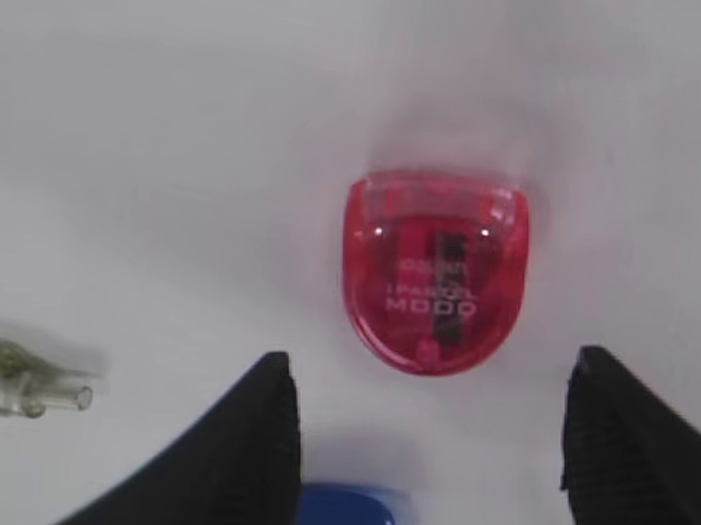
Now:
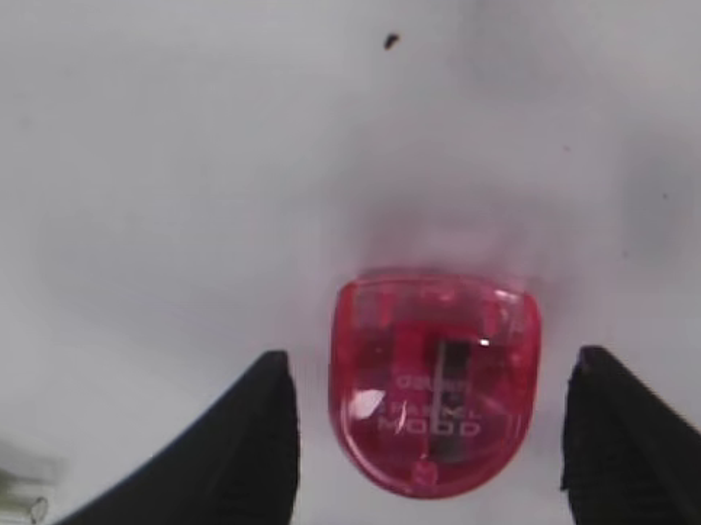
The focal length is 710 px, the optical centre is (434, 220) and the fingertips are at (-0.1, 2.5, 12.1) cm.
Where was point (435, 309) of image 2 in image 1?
[436, 204]
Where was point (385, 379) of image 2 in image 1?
[391, 263]
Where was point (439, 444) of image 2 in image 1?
[440, 323]
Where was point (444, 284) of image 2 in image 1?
[444, 182]
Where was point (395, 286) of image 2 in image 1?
[400, 184]
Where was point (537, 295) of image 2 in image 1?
[527, 192]
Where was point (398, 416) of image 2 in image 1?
[403, 297]
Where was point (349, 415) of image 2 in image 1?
[360, 297]
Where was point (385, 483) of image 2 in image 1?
[393, 361]
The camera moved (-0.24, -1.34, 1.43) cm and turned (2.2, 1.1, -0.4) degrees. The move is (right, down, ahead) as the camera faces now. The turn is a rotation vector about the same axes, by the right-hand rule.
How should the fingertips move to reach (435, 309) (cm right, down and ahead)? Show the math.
In image 1: (436, 204)
Lens distortion: small
Without the rotation = (436, 204) rotated by (-2.2, -1.1, 0.4) degrees = (422, 231)
Shift in y = 231 - 309 = -78 px
Pixels from centre = 231 - 220 = 11 px
Depth = (focal length · move down - pixels from centre · move ahead) / shift = (710 · (-1.34) - 11 · 1.43) / (-78) = (-951.4 - 15.73) / (-78) = -967.13 / (-78) = 12.4 cm
Right of the camera = (x - centre x) · depth / focal length = (435 - 434) · 12.4 / 710 = 0.0 cm
Down from the camera = (y - centre y) · depth / focal length = (309 - 220) · 12.4 / 710 = 1.6 cm
Offset = (right, down, depth) - fingertips = (0.0, 1.6, 12.4) - (-0.1, 2.5, 12.1) = (0.1, -0.9, 0.3) cm
Between the fingers? maybe
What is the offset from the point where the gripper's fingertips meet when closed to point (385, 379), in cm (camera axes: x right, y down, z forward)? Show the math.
In image 1: (391, 263)
Lens distortion: small
Without the rotation = (391, 263) rotated by (-2.2, -1.1, 0.4) degrees = (377, 290)
Shift in y = 290 - 379 = -89 px
Pixels from centre = 290 - 220 = 70 px
Depth = (focal length · move down - pixels from centre · move ahead) / shift = (710 · (-1.34) - 70 · 1.43) / (-89) = (-951.4 - 100.1) / (-89) = -1051.5 / (-89) = 11.8 cm
Right of the camera = (x - centre x) · depth / focal length = (385 - 434) · 11.8 / 710 = -0.8 cm
Down from the camera = (y - centre y) · depth / focal length = (379 - 220) · 11.8 / 710 = 2.6 cm
Offset = (right, down, depth) - fingertips = (-0.8, 2.6, 11.8) - (-0.1, 2.5, 12.1) = (-0.7, 0.1, -0.3) cm
Between the fingers? yes
